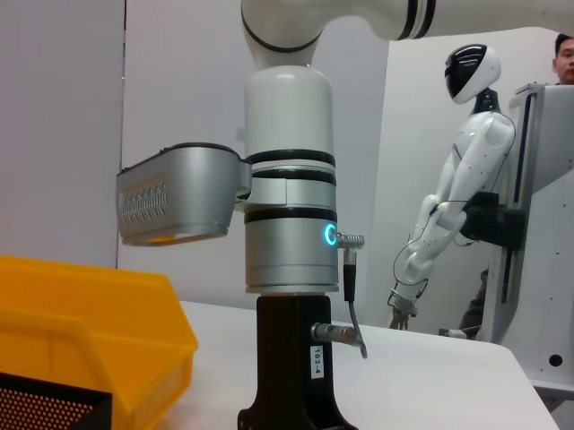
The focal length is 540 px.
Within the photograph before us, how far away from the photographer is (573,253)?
1.854m

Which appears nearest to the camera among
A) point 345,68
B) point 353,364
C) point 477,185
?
point 353,364

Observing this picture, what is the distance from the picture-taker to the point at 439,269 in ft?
8.081

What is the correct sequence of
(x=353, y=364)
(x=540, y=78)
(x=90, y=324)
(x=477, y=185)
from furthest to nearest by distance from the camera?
(x=540, y=78)
(x=477, y=185)
(x=353, y=364)
(x=90, y=324)

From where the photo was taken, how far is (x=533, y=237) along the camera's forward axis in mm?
1900

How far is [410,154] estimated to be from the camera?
246.1 cm

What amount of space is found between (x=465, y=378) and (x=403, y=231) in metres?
1.915

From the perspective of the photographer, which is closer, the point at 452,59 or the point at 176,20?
the point at 176,20

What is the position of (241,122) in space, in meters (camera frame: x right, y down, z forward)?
(-0.060, -0.144, 0.824)

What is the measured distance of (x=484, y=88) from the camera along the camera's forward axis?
6.596 feet

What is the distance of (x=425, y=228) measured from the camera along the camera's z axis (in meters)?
1.908

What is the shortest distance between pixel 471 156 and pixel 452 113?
617 millimetres

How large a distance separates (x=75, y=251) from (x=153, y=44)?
1.077 feet

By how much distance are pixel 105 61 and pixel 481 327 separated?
191.0 cm

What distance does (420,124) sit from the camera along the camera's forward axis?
244.1 cm

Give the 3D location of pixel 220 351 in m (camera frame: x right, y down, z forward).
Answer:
(-0.072, 0.159, 0.646)

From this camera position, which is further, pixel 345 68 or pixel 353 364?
pixel 345 68

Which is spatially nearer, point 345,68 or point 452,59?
point 345,68

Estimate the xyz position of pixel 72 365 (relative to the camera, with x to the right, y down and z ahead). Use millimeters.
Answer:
(-141, 100, 373)

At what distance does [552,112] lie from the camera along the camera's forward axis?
1863 mm

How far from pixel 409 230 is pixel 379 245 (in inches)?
5.93

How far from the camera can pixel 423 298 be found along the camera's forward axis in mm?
2492

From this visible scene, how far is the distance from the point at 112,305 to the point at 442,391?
1.157 feet
